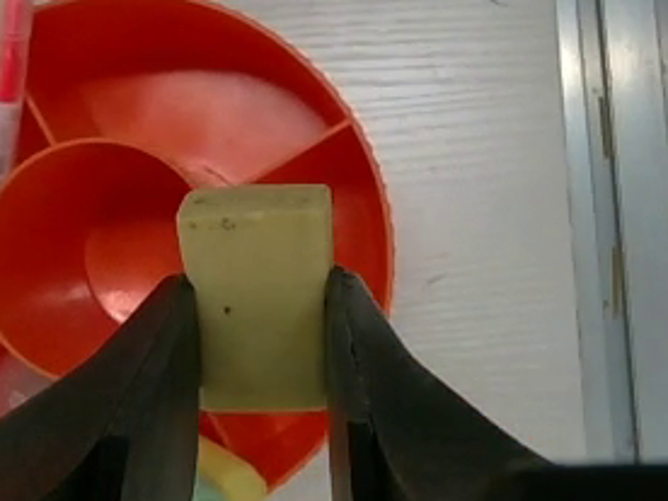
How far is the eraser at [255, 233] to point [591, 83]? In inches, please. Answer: 10.3 inches
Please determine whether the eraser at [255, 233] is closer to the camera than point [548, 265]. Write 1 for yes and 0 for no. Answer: 1
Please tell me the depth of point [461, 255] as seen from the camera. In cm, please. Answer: 35.2 centimetres
